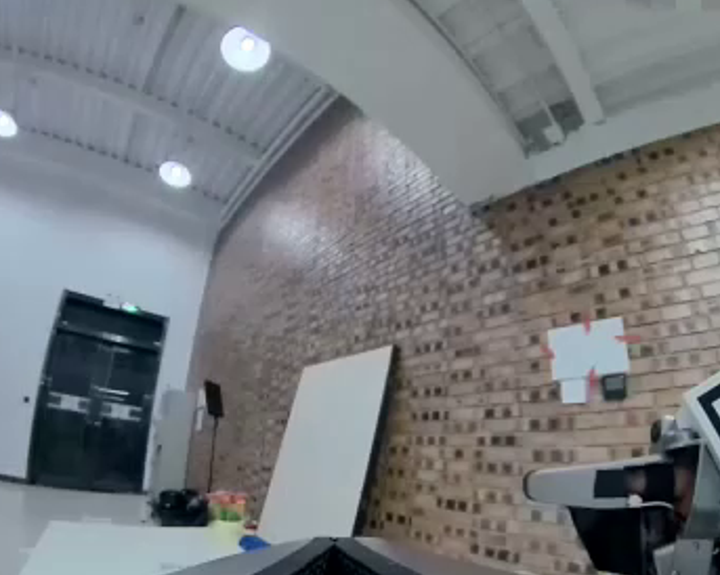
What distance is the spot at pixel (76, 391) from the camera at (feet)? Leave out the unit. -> 12.5
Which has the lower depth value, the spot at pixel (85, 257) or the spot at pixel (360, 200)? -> spot at pixel (360, 200)
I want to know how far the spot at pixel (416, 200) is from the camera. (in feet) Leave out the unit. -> 7.4
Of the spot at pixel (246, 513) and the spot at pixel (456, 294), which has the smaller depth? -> spot at pixel (456, 294)
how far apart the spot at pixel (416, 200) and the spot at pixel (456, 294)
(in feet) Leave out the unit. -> 2.8
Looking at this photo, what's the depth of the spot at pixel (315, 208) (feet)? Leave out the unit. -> 11.0
